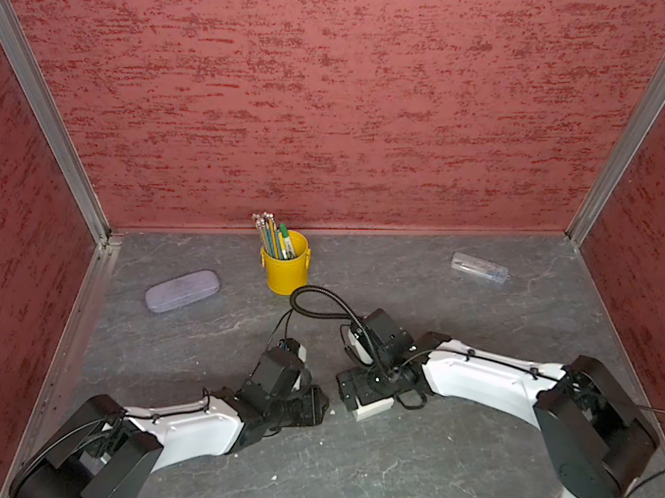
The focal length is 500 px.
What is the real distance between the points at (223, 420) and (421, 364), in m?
0.267
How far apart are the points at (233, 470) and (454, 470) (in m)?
0.388
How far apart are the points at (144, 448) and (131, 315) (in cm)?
65.6
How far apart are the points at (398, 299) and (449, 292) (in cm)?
11.9
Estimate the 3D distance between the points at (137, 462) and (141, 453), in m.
0.008
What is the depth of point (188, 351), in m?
1.019
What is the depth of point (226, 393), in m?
0.697
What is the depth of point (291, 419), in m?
0.799
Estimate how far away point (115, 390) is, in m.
0.963
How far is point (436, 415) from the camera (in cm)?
94.0
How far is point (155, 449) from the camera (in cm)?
47.1
